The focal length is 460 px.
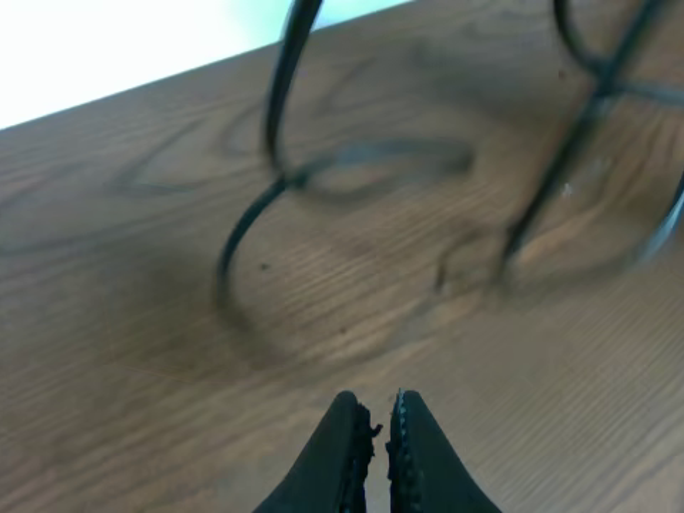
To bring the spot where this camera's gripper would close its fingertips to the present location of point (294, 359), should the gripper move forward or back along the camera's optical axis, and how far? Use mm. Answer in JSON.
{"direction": "forward", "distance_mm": 242}

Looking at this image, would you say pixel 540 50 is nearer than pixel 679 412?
No

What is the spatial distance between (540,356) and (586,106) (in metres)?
0.317

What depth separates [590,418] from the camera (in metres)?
0.333

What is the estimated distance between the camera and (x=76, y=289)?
34.8 cm

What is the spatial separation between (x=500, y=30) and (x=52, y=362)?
57.3cm

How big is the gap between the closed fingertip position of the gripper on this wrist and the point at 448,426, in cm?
25.3

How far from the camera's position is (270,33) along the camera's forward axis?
0.486 m

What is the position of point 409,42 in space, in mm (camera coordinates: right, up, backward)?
(78, 246, -525)

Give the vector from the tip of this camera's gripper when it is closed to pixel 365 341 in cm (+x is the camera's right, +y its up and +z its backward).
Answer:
(1.1, -3.0, -25.3)

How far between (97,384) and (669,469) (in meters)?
0.408

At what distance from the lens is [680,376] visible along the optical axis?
0.356 meters

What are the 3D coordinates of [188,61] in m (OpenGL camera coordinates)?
(-0.147, 0.188, -0.459)

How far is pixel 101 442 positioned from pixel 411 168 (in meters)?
0.322

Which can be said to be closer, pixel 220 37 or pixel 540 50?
pixel 220 37

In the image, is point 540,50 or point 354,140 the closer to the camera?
point 354,140

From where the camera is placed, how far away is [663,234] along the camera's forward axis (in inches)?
16.76

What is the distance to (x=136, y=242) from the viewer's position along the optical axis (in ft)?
1.215

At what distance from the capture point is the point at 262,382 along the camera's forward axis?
0.327m

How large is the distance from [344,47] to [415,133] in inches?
5.39

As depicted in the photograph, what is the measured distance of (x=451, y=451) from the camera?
70 mm

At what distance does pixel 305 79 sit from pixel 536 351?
0.342m

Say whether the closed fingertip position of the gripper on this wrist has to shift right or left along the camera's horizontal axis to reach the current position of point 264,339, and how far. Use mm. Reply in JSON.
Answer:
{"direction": "left", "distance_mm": 63}

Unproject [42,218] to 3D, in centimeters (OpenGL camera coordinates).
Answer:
(-23.0, 2.9, -37.3)

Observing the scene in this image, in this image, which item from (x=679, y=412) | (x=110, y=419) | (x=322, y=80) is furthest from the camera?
(x=322, y=80)

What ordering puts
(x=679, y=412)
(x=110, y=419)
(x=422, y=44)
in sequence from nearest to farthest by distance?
(x=110, y=419) → (x=679, y=412) → (x=422, y=44)

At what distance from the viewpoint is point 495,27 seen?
0.558 metres
